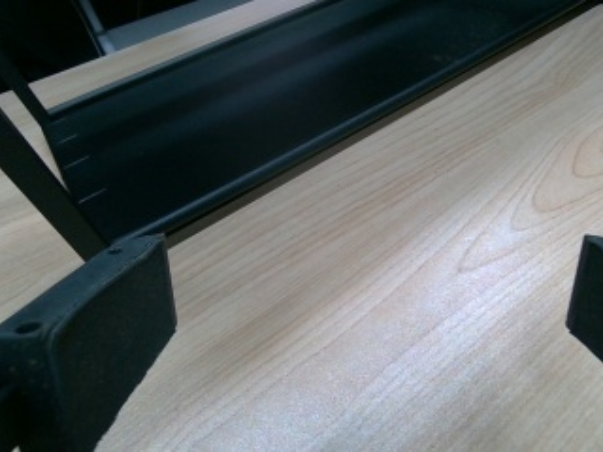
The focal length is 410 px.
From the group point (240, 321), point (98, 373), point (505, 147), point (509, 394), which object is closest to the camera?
point (98, 373)

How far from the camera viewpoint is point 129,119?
1.212 ft

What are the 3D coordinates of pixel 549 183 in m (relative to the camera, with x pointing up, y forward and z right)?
(0.025, 0.231, 0.146)

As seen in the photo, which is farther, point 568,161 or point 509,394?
point 568,161

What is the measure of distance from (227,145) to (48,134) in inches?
7.24

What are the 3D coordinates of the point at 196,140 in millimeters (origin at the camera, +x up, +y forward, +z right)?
(65, 318, -79)

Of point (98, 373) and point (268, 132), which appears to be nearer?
point (98, 373)

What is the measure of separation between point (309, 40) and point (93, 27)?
1.14 metres

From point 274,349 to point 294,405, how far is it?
29 millimetres

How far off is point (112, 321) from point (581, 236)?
21.6 cm

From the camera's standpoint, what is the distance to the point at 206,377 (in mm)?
183

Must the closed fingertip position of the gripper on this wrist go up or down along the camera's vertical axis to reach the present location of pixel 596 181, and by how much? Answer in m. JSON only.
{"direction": "up", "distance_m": 0.033}

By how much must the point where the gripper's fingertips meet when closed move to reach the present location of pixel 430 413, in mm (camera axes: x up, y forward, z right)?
(-64, 40, 32)

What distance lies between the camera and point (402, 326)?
182 millimetres

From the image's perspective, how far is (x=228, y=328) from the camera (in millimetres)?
200

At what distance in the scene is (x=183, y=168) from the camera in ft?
0.95

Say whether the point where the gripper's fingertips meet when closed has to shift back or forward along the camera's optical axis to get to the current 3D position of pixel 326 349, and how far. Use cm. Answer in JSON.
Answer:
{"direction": "forward", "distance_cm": 6.9}

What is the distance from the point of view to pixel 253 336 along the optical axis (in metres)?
0.19

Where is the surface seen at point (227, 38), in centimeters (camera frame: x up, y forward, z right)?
(21.2, 46.8, -8.4)

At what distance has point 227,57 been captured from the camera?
44.0 centimetres

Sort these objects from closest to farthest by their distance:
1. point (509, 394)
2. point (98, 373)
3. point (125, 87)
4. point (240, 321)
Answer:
point (98, 373) < point (509, 394) < point (240, 321) < point (125, 87)

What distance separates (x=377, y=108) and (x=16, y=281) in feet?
0.87

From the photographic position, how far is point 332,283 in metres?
0.21

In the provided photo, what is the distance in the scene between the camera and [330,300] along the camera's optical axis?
20.1 centimetres

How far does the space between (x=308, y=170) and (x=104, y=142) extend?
0.18 meters

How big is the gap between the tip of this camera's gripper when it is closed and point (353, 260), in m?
0.10

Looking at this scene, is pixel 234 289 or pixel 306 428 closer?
pixel 306 428
